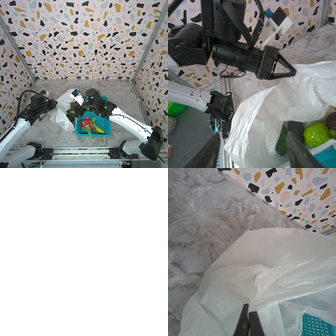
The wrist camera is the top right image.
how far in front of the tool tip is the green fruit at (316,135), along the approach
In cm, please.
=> ~10.5 cm
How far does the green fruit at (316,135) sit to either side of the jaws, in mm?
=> Right by 173 mm
